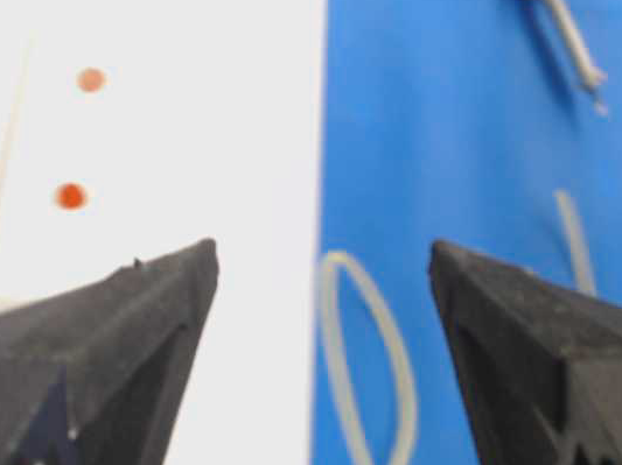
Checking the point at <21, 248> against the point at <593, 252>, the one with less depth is the point at <21, 248>.
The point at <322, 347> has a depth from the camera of 34 centimetres.
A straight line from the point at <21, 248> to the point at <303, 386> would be 14 centimetres long.
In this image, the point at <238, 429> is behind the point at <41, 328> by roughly 23 centimetres.
